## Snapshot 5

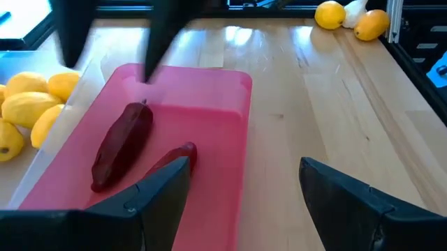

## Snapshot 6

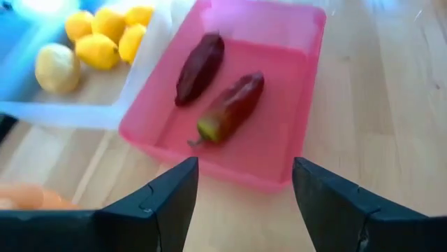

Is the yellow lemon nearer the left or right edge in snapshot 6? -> Left
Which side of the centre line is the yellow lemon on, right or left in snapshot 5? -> Right
